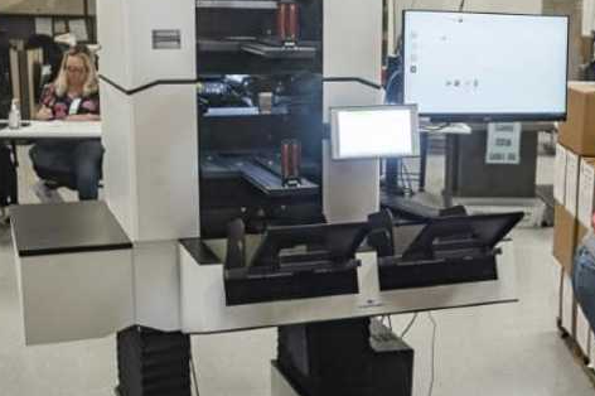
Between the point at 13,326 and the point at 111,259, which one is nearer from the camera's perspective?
the point at 111,259

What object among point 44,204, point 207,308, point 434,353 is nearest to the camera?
point 207,308

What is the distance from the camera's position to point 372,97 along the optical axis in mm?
2346

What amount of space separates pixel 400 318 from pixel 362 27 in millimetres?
2049

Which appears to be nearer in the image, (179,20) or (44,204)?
(179,20)

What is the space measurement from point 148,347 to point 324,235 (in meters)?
0.55

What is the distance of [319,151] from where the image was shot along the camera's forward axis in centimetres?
234

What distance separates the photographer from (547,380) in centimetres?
335

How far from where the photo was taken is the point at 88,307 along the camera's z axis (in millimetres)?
2163

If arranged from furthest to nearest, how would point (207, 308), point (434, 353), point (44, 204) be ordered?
point (434, 353)
point (44, 204)
point (207, 308)

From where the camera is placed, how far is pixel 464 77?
3060mm

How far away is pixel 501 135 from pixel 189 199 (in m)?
3.56

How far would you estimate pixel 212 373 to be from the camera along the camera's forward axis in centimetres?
353

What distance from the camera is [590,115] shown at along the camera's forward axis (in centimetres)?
319

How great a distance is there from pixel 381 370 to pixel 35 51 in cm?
493

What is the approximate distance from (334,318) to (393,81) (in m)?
1.24

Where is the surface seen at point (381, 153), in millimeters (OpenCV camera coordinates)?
(212, -112, 2247)

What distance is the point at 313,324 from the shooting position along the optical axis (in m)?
2.42

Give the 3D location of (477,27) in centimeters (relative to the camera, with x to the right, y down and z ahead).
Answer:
(62, -59, 305)

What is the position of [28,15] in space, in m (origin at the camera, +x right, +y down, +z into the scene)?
(-2.93, -2.01, 10.42)

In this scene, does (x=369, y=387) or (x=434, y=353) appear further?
(x=434, y=353)

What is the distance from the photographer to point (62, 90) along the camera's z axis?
18.9 ft

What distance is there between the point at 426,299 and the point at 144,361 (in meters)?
0.71
